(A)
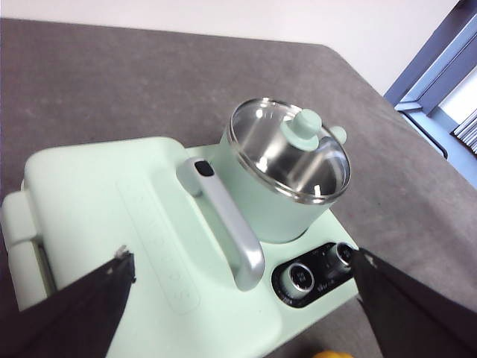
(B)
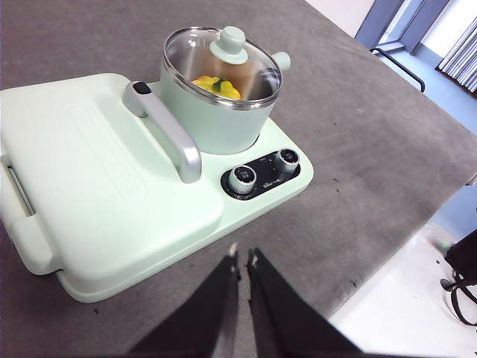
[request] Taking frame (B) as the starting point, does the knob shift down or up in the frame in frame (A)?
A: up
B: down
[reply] B
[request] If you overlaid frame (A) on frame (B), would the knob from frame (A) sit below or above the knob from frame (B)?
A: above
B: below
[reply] B
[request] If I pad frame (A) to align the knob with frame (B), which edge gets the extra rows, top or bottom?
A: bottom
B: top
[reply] A
